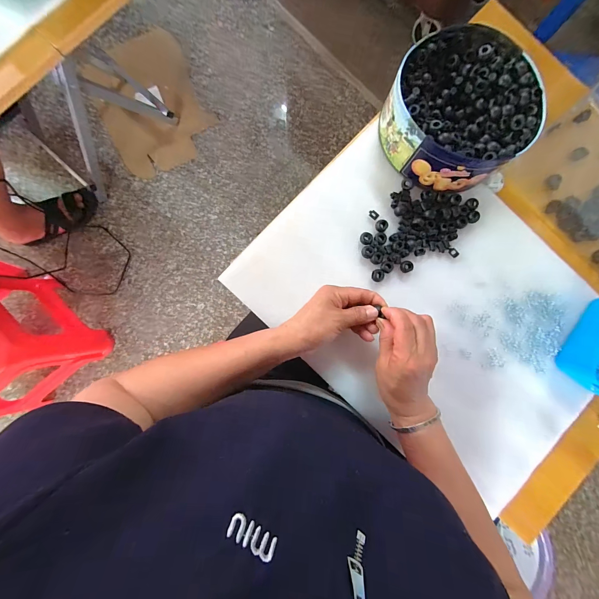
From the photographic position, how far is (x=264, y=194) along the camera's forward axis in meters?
0.933

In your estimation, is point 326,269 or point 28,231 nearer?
point 326,269

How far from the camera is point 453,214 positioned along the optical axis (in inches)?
15.32

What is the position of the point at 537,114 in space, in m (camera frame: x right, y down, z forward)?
(0.310, -0.240, 0.354)

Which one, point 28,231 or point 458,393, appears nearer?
point 458,393

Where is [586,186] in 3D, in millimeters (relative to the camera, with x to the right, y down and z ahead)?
(445, -175, 422)

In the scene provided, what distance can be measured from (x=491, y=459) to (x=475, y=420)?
5.7 centimetres

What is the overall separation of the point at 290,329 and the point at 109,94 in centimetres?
94.0

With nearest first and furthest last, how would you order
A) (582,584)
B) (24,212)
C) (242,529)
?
(242,529), (24,212), (582,584)

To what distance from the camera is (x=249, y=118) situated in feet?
3.050

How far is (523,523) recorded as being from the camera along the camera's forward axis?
404 mm

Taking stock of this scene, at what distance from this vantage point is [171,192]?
35.70 inches

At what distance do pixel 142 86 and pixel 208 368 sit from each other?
942 millimetres

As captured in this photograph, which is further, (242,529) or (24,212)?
(24,212)

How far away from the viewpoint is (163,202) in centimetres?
90.9

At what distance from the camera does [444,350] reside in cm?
39.2

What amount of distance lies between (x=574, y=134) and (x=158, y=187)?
102.5 cm

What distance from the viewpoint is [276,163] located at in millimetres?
942

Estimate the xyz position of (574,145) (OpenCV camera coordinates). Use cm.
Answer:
(42.1, -23.6, 41.7)

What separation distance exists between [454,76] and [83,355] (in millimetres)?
1044

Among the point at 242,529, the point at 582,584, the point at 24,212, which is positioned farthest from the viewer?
the point at 582,584

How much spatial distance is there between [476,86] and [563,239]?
257 mm

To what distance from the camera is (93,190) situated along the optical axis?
839mm
